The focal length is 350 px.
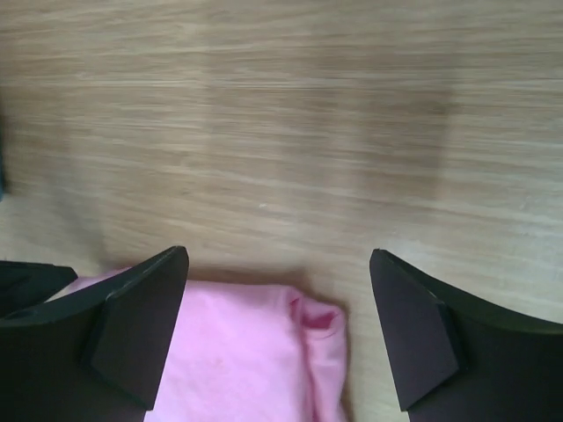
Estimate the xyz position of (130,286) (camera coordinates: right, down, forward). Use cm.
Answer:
(-4.2, 2.1, 9.4)

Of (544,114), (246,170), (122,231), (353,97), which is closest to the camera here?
(544,114)

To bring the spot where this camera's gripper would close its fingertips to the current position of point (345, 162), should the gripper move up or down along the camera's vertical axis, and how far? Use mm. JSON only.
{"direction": "up", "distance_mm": 46}

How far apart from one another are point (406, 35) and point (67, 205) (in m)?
0.324

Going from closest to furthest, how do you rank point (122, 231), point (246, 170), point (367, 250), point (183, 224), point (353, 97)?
point (353, 97) → point (367, 250) → point (246, 170) → point (183, 224) → point (122, 231)

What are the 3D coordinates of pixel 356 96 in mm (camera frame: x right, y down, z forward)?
(40, -63, 188)

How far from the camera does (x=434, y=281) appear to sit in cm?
9.9

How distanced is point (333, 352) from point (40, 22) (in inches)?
13.56

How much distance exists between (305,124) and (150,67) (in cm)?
12.5

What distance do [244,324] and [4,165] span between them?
1.052ft

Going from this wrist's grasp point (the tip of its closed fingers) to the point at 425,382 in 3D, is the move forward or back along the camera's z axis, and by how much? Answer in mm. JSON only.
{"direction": "back", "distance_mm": 59}

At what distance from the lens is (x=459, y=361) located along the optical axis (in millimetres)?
73

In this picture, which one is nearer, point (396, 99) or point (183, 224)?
point (396, 99)

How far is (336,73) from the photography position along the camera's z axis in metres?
0.189

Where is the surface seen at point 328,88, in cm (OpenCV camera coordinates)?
(2.6, -6.9, 19.3)

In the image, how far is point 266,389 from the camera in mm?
234

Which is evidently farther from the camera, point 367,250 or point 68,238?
point 68,238

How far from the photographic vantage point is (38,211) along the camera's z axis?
354 millimetres

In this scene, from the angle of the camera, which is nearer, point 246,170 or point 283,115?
point 283,115

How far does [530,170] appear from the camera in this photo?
0.162 metres

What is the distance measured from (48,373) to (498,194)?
0.620 ft

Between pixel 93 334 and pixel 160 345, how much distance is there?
4.5cm

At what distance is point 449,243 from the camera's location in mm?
187

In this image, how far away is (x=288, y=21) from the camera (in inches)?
7.59

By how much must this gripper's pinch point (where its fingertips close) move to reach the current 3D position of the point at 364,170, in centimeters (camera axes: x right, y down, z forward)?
(4.9, -4.1, 4.7)

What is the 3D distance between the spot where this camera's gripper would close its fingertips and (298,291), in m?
0.093

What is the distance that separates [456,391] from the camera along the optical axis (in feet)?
0.248
